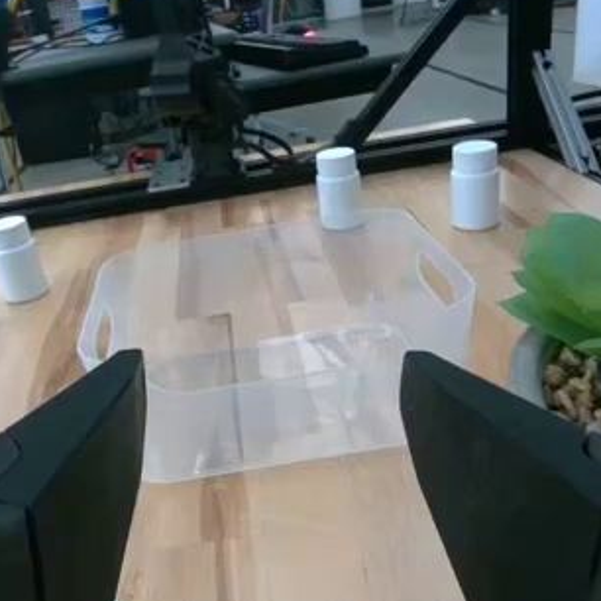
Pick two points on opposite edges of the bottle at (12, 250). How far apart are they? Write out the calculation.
True size: about 8.3 cm
Endpoints: (3, 218), (27, 300)
Size in the image = sqrt((27 - 3)^2 + (300 - 218)^2) = 85 px
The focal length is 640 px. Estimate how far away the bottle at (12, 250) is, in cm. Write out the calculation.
Distance from the camera = focal length * true size / size in the image = 640 * 8.3 / 85 = 62.5 cm
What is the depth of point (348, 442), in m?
0.350
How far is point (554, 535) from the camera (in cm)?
6.6
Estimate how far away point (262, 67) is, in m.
0.860
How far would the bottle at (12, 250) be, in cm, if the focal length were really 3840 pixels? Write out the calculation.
Distance from the camera = focal length * true size / size in the image = 3840 * 8.3 / 85 = 375.0 cm
